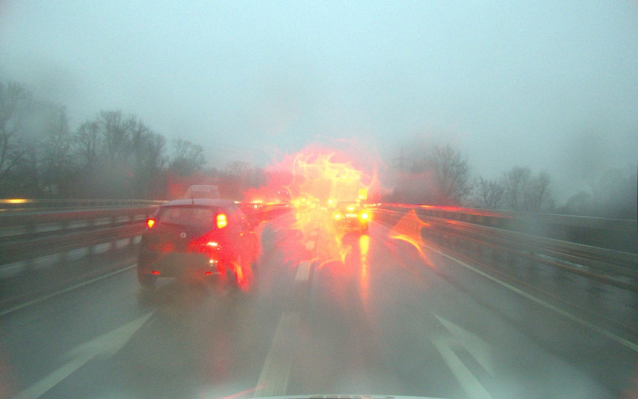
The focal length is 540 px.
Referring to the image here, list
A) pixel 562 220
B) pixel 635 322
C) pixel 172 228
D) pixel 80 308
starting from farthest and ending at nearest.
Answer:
pixel 562 220, pixel 172 228, pixel 80 308, pixel 635 322

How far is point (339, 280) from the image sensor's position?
983 centimetres

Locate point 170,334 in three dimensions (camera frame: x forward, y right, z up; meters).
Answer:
(7.27, -2.08, -1.78)

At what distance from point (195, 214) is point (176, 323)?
1457 millimetres

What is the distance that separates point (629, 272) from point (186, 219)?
611 cm

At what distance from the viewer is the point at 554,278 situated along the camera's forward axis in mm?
10189

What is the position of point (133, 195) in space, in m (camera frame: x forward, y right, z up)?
(7.43, -2.64, 0.01)

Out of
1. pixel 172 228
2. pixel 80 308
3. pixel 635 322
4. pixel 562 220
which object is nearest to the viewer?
pixel 635 322

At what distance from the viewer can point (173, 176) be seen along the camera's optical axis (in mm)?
7571

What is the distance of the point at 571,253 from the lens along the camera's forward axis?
8735 mm

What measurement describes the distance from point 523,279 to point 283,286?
14.5 feet

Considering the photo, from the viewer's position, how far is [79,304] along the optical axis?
693 centimetres

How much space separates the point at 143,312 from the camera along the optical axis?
24.0ft

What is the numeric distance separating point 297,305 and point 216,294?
1146 millimetres

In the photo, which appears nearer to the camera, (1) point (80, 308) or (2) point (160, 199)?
(1) point (80, 308)

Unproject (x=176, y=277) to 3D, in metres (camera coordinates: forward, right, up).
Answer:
(7.46, -2.05, -1.08)

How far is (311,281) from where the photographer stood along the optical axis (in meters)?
9.85

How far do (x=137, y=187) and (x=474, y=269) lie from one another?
7.56 m

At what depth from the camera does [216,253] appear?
24.9 feet

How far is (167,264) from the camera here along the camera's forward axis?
7.48m

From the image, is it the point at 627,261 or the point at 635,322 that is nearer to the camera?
the point at 635,322

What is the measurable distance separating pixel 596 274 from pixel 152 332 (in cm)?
703

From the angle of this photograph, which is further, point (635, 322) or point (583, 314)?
point (583, 314)
